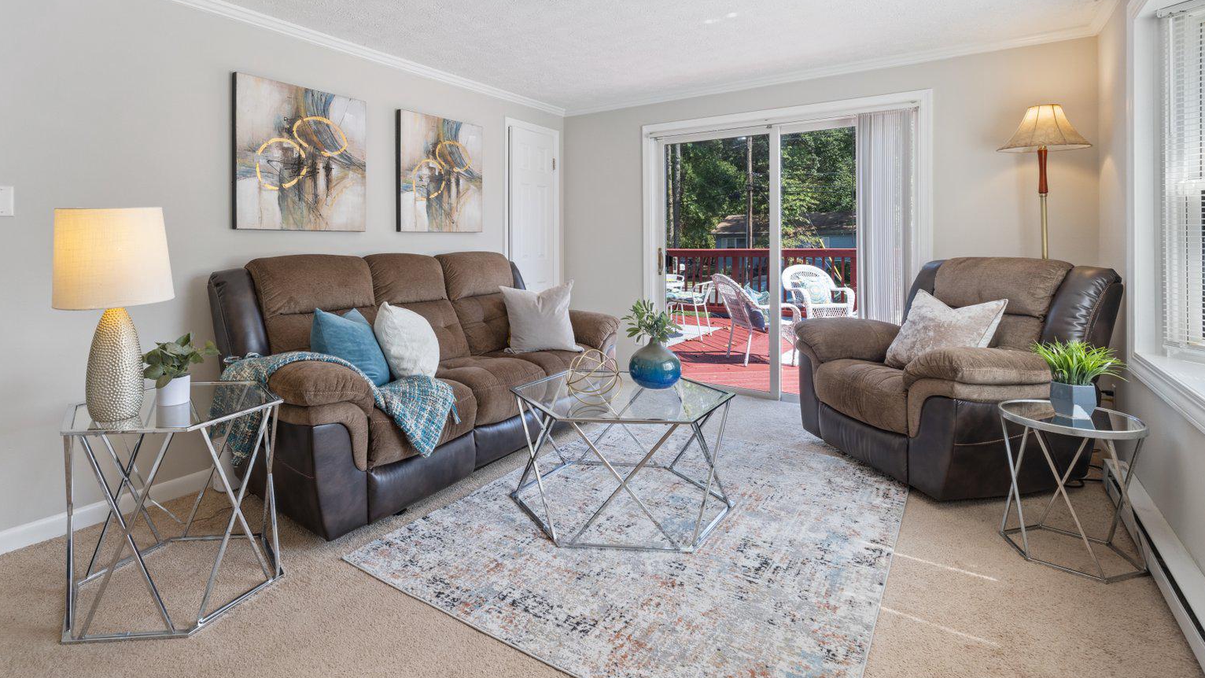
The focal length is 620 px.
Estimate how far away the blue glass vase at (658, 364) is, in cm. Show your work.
Opposite edges: (628, 367), (681, 367)
Actual span ≈ 22.7 cm
Apparent span = 681 − 628 = 53 px
Distance from the camera = focal length × actual span / apparent span = 620 × 22.7 / 53 = 265.5 cm
